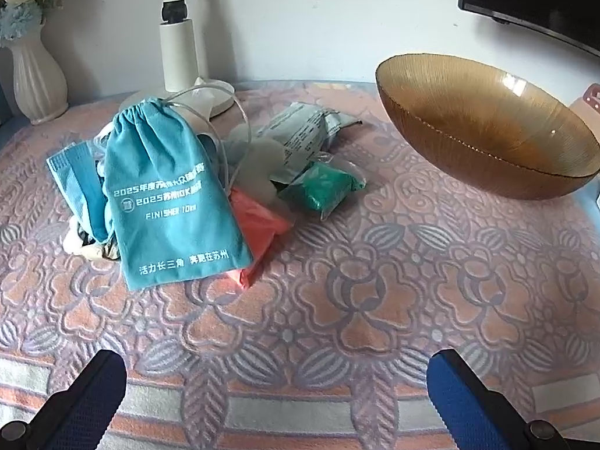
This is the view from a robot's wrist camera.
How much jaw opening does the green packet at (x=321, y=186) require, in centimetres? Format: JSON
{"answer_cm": 3.9}
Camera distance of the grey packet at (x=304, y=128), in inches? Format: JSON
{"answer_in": 13.1}
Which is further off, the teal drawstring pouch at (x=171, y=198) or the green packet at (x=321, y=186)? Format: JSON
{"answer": "green packet"}
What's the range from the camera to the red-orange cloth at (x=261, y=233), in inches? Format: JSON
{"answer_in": 10.2}
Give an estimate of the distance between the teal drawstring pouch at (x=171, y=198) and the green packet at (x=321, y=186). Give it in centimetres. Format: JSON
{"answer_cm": 11.8}
